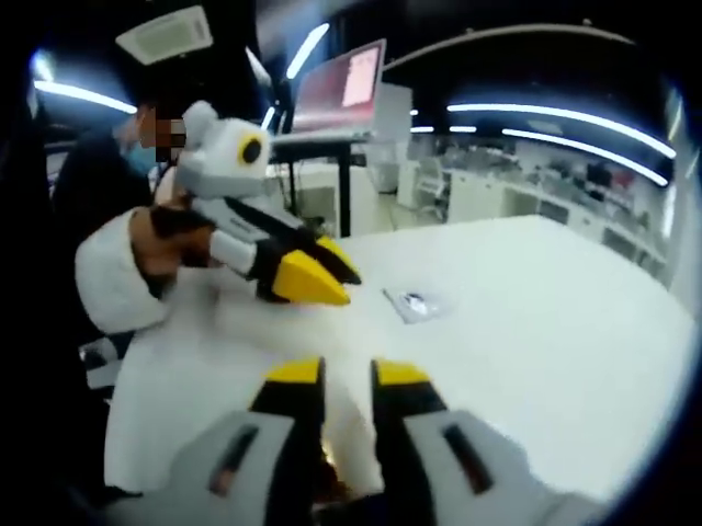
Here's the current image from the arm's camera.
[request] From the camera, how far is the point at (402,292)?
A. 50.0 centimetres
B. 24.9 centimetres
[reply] B
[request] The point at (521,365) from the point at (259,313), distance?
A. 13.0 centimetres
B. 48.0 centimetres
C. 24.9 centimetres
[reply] C
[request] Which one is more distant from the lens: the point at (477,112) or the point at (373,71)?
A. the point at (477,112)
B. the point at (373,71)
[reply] A
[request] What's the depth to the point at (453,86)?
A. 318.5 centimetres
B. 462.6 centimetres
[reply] A
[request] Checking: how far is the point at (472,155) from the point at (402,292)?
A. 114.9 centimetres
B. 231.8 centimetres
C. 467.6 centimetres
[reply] C
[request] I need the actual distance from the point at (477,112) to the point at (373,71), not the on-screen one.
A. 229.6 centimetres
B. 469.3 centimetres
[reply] B
